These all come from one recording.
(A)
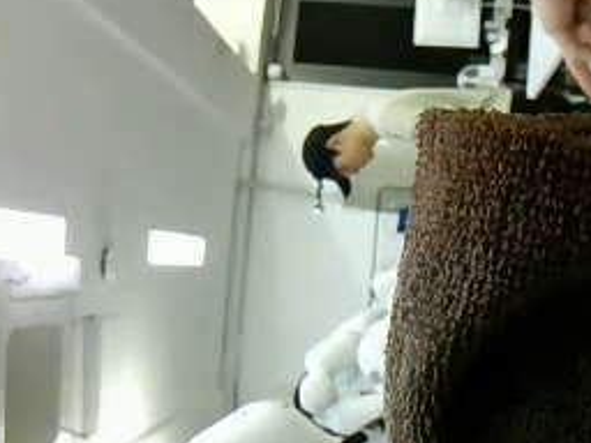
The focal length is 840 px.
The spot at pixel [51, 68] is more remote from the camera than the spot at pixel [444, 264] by 3.1 meters.
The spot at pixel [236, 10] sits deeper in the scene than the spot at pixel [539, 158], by 5.4 meters.
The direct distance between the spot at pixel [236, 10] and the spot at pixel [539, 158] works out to 5.6 meters.
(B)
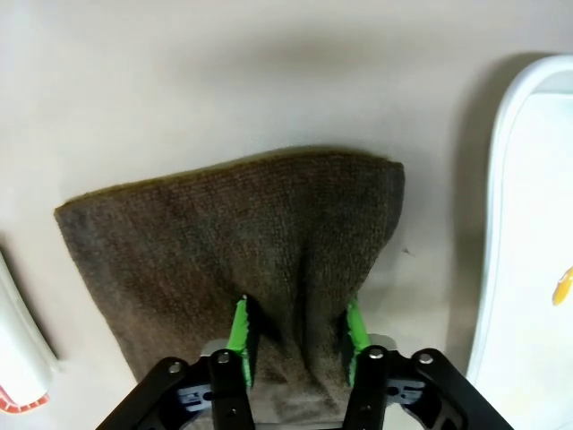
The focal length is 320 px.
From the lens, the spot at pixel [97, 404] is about 0.2 meters away.
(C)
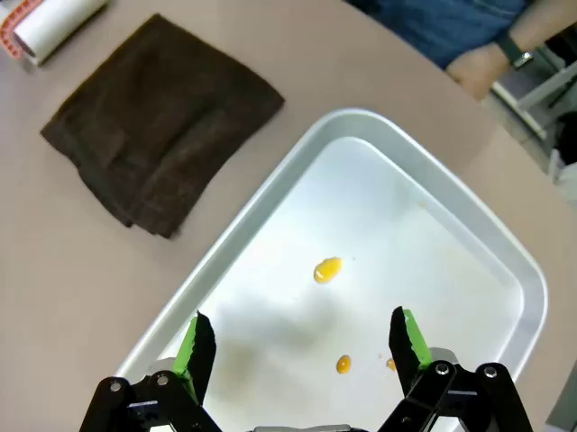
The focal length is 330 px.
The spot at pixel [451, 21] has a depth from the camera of 0.4 meters.
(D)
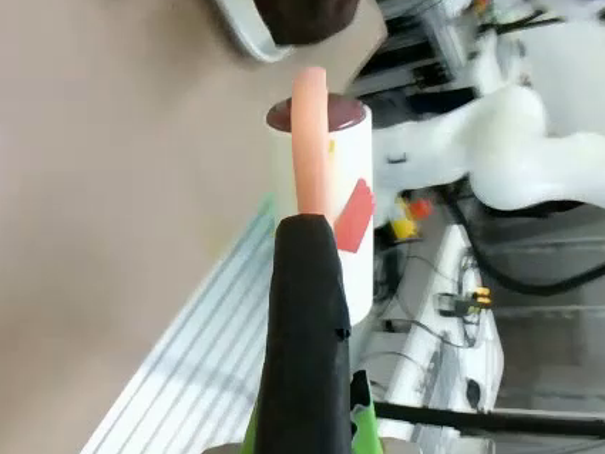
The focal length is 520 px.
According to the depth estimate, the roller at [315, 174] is 0.2 meters from the camera.
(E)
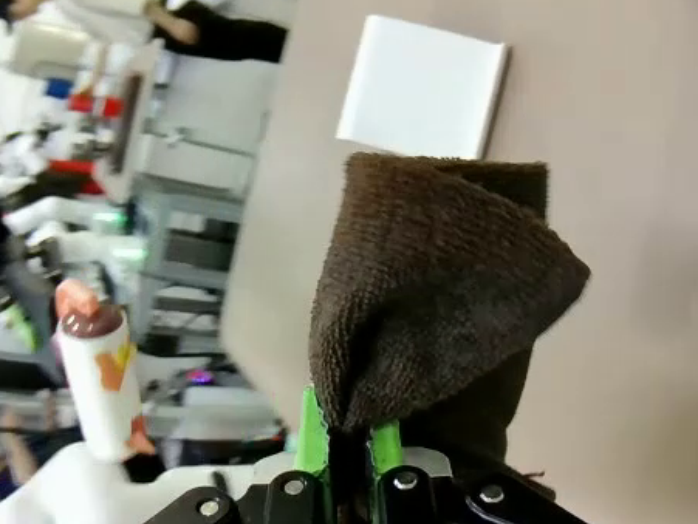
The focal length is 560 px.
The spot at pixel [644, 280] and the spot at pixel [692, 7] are 0.2 meters apart.
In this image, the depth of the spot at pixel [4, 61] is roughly 4.2 meters.
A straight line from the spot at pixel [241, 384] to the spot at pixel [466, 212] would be 2.3 meters long.
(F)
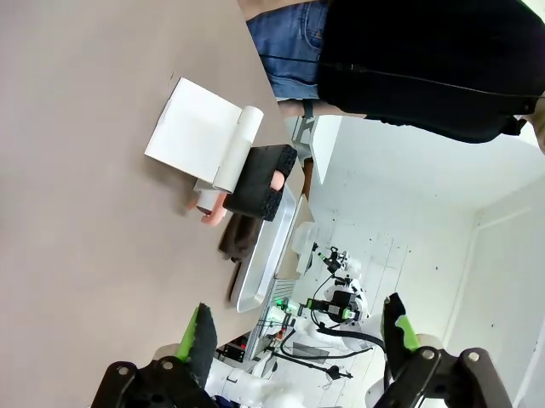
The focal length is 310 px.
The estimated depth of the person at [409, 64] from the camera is 0.5 meters.
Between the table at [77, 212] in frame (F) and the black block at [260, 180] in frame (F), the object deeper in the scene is the black block.
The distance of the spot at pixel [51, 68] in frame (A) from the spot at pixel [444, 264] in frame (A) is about 3.3 meters.
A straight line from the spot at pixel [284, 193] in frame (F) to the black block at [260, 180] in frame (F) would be 0.6 meters long.
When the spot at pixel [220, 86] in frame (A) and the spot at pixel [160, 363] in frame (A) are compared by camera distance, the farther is the spot at pixel [220, 86] in frame (A).
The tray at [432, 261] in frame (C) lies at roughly 0.3 meters from the camera.
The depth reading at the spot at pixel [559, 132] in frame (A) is 0.1 meters.
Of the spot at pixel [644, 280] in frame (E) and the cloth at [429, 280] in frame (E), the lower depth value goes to the cloth at [429, 280] in frame (E).
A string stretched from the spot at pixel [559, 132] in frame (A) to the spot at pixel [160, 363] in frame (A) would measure 4.7 meters.
